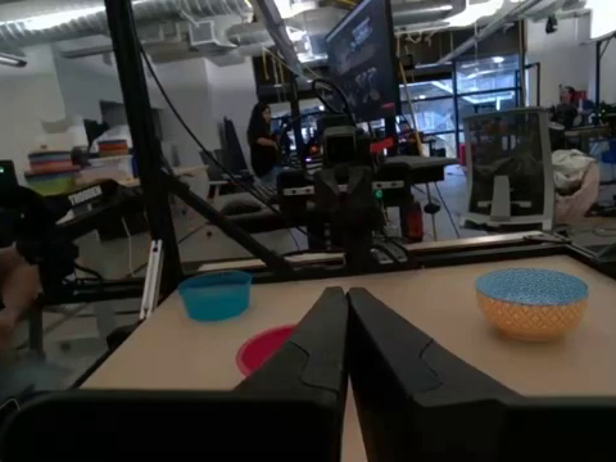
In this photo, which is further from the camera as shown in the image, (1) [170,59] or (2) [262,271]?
(1) [170,59]

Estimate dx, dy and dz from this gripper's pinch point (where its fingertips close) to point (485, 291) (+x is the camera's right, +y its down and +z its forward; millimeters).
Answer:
(209, 56, 404)

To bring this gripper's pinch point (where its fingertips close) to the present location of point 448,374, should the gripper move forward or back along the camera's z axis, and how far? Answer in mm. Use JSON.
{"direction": "back", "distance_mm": 46}

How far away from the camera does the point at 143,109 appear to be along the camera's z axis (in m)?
0.72

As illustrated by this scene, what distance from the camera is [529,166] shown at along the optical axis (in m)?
2.28

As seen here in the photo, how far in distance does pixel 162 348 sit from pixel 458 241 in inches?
23.33

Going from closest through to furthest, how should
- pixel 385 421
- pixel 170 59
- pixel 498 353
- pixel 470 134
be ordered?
pixel 385 421 → pixel 498 353 → pixel 470 134 → pixel 170 59

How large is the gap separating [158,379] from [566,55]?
5424 mm

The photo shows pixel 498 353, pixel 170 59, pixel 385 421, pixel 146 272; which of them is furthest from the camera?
pixel 170 59

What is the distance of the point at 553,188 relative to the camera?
7.217 feet

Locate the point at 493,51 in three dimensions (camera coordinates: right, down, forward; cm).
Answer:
(210.5, -203.3, 472.4)

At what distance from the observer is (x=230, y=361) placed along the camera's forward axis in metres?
0.51

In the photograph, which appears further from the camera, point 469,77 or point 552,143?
point 469,77

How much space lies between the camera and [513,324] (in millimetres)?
465

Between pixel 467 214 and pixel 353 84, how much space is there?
1.45m

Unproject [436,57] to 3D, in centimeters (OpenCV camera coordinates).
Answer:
(148.5, -200.4, 480.1)

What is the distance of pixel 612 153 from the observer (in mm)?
3852

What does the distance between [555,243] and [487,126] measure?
6.432 feet

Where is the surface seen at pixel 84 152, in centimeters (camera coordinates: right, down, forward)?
(-123.1, -43.3, 226.5)

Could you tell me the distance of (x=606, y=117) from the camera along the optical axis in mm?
3764

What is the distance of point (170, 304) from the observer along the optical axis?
0.71m

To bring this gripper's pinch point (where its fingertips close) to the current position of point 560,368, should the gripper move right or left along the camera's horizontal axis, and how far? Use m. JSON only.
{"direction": "right", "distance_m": 0.243}

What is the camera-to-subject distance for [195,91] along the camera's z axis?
15.424ft

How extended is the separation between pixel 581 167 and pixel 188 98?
155.24 inches

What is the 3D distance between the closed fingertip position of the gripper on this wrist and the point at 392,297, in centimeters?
55.0

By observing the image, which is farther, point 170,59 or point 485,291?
point 170,59

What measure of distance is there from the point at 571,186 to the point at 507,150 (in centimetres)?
38.7
